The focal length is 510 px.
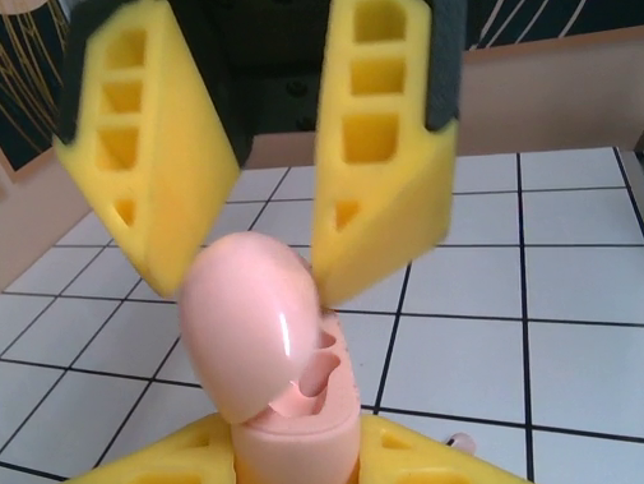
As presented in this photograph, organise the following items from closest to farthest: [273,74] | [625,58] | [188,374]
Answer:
[273,74] → [188,374] → [625,58]

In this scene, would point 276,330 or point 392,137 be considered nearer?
point 276,330

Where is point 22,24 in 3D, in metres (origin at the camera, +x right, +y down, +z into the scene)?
(-0.399, -0.289, 0.650)

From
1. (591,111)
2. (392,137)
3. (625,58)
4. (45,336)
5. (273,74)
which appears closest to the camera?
(392,137)

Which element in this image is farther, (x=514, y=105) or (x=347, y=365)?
(x=514, y=105)

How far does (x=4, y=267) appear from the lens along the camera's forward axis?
61.1cm

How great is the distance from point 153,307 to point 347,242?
1.534 feet

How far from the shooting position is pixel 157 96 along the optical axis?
0.107m

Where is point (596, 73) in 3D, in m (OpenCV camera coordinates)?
(0.323, -0.199, 0.624)

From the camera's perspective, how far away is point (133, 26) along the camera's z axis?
112 millimetres

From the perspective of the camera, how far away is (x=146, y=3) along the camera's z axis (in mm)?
113

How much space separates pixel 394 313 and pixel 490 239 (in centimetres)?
13.3

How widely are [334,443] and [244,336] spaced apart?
20 mm

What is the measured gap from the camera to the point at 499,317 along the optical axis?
16.37 inches

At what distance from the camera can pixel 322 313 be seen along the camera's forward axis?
0.103 metres

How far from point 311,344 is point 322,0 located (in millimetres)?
97

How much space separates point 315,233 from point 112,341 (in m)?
0.453

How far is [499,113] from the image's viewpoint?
0.677 meters

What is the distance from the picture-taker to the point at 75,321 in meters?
0.525

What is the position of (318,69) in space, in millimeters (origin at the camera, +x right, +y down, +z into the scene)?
(-1, -51, 152)

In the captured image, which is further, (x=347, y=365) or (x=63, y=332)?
(x=63, y=332)

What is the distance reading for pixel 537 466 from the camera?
12.15 inches

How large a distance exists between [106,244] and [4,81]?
0.244 m
